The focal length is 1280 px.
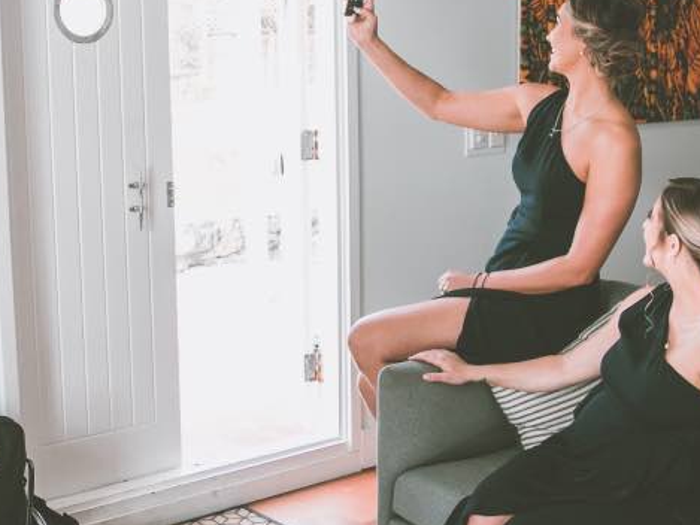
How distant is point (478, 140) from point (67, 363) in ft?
6.23

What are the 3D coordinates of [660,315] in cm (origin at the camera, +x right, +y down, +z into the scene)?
(70, 12, 299)

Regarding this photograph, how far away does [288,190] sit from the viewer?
470 cm

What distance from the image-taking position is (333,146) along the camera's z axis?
15.0ft

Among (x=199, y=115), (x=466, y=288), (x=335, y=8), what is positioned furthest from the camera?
(x=199, y=115)

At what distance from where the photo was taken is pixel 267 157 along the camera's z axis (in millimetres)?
6048

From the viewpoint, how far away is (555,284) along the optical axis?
3430 millimetres

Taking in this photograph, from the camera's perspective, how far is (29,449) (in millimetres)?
3907

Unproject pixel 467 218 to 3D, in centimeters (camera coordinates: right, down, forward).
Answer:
(46, -17, 508)

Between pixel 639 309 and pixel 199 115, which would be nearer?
pixel 639 309

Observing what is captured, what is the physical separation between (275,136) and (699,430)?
2435mm

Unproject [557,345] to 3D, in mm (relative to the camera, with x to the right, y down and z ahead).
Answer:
(550, 223, 3483)

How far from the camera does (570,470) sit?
3.01 meters

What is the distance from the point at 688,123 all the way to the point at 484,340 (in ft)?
9.79

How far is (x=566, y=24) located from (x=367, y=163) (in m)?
1.33

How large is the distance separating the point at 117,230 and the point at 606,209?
157 centimetres

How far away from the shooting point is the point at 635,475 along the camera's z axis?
9.70 feet

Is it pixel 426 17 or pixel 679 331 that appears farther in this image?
pixel 426 17

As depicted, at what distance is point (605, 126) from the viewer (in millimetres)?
3374

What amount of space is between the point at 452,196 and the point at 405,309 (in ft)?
4.64

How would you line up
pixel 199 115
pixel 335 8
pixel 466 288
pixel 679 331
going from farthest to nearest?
pixel 199 115 → pixel 335 8 → pixel 466 288 → pixel 679 331

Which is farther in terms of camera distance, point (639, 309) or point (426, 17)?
point (426, 17)

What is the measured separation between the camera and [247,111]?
5973 mm
